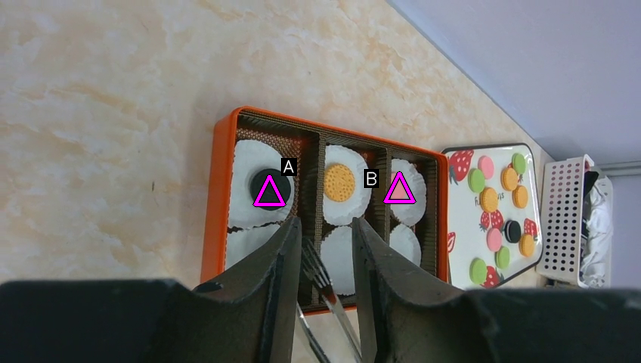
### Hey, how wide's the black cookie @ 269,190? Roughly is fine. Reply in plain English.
In reality, the black cookie @ 269,190 is 46 millimeters wide.

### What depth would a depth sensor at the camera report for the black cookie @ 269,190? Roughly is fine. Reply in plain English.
The black cookie @ 269,190 appears at a camera distance of 360 millimeters.

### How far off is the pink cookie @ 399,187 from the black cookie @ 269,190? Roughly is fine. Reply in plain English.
As the crow flies, the black cookie @ 269,190 to the pink cookie @ 399,187 is 206 millimeters.

